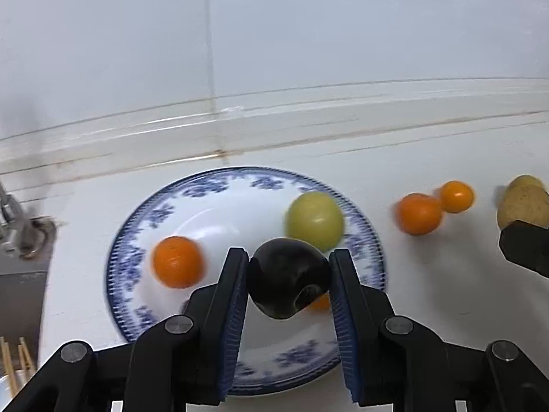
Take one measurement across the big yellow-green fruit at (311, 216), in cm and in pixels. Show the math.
True size ≈ 4.4 cm
Edges: (290, 207), (343, 231)
Size in pixels = sqrt((343 - 290)^2 + (231 - 207)^2) = 58 px
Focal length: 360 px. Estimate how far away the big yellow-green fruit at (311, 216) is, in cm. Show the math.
Depth = focal length * true size / size in pixels = 360 * 4.4 / 58 = 27.3 cm
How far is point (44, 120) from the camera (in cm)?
30.4
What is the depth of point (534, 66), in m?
0.465
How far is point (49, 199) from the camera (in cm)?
31.2
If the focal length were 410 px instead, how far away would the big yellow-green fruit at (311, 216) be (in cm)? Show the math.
Depth = focal length * true size / size in pixels = 410 * 4.4 / 58 = 31.1 cm
